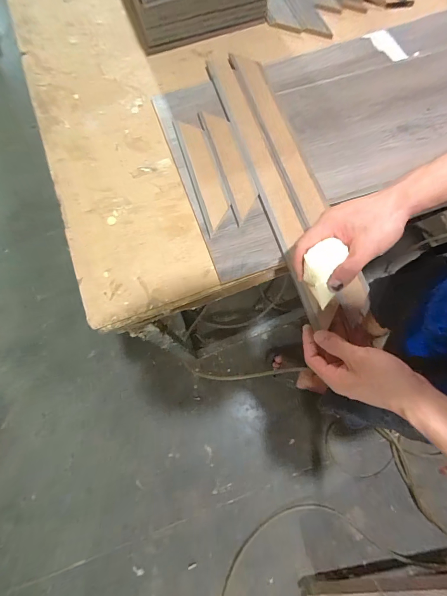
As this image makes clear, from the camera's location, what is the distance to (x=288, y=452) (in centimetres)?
110.4

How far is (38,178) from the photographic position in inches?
63.89

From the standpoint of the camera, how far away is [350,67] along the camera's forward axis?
0.526 metres

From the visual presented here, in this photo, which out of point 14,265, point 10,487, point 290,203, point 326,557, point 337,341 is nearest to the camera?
point 337,341

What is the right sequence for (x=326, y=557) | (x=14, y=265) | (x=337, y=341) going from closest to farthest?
1. (x=337, y=341)
2. (x=326, y=557)
3. (x=14, y=265)

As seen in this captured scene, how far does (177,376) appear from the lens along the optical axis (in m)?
1.208

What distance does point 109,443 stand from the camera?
1.133 meters

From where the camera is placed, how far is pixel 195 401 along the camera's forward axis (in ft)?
3.847

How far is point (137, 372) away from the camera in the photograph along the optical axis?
120.2 centimetres

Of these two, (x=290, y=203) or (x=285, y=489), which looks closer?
(x=290, y=203)

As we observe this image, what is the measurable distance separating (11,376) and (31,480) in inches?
15.75

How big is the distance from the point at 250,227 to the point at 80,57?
1.589ft

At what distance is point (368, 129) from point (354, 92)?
7.8cm

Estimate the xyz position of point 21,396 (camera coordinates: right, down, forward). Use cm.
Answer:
(-80.0, 39.0, 119.3)

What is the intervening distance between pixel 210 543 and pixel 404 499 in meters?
0.677

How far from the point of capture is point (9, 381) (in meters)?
1.214

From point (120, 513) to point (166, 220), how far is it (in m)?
1.104

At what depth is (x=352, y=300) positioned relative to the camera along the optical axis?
0.399 m

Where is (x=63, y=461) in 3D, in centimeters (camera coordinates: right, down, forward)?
(-60.1, 61.4, 113.4)

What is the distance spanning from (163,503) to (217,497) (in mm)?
195

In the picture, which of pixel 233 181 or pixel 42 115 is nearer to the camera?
pixel 233 181

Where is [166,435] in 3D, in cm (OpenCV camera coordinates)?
(-21.5, 51.6, 113.5)

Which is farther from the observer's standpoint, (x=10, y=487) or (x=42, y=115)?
(x=10, y=487)
